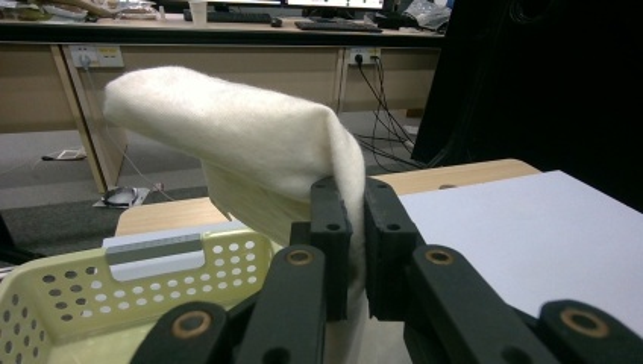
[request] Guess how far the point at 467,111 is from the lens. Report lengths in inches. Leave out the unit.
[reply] 57.5
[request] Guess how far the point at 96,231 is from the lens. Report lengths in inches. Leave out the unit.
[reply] 54.4
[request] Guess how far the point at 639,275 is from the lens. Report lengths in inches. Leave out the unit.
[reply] 16.7
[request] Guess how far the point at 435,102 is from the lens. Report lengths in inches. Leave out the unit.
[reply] 60.0
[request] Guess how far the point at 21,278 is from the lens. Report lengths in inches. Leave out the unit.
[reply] 10.1
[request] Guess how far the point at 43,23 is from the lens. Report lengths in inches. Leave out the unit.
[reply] 47.3
